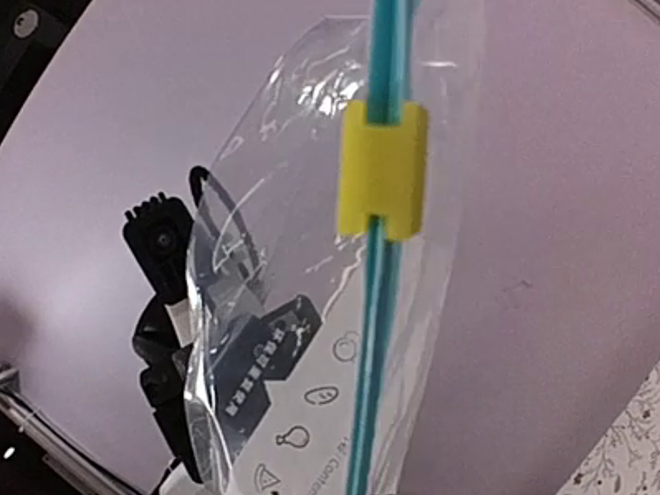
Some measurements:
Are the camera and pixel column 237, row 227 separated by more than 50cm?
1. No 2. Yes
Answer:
1
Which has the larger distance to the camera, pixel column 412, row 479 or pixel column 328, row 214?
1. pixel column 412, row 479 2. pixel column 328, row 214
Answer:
1
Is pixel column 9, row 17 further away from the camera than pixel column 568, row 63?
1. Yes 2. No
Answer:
1
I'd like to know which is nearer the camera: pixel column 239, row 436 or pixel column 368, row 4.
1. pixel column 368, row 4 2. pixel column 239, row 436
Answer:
2
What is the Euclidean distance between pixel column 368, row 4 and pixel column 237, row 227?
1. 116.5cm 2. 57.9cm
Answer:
2
